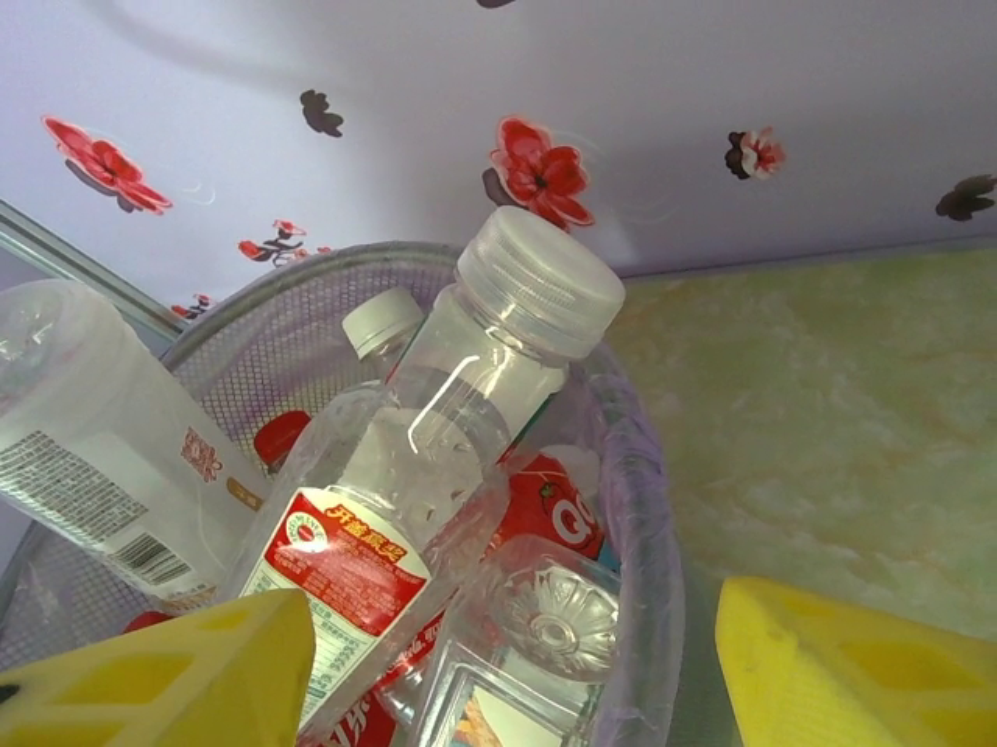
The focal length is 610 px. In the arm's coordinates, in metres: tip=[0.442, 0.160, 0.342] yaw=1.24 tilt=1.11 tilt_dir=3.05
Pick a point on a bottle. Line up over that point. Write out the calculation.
Bottle: pixel (385, 506)
Where the gripper would land: (623, 667)
Error right in the image ≈ -0.051 m
Error up in the image ≈ 0.040 m
Image right, in the arm's axes = (cos(yaw), sin(yaw)) = (cos(1.24), sin(1.24)) = (0.325, 0.946)
Image up, in the arm's axes = (-sin(yaw), cos(yaw)) = (-0.946, 0.325)
Move = error right * image right + error up * image up = -0.051 * (0.325, 0.946) + 0.040 * (-0.946, 0.325) = (-0.054, -0.035) m
New position = tip + move = (0.442, 0.160) + (-0.054, -0.035) = (0.388, 0.125) m
Distance to move = sqrt((-0.054)^2 + (-0.035)^2) = 0.064 m
Lined up to begin with (within 0.02 m)? 0.064 >= 0.02, so no
